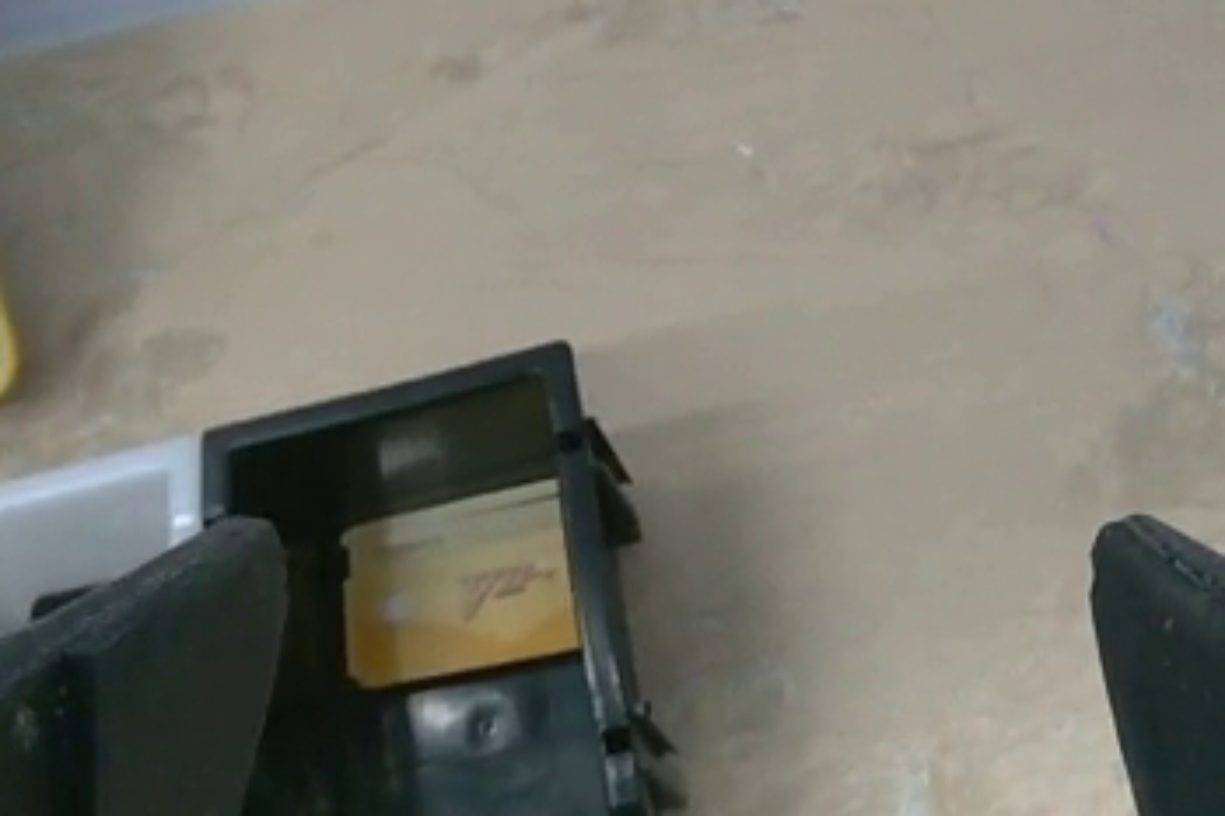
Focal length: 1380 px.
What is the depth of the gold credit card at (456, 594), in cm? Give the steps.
True size ≈ 5.9 cm
Edges: (439, 505), (471, 670)
Size in the image = √((471 - 439)² + (670 - 505)²) = 168 px
Distance = focal length × true size / size in the image = 1380 × 5.9 / 168 = 48.5 cm
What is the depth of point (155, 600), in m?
0.117
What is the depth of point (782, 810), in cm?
42.1
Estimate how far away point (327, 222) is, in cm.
55.7
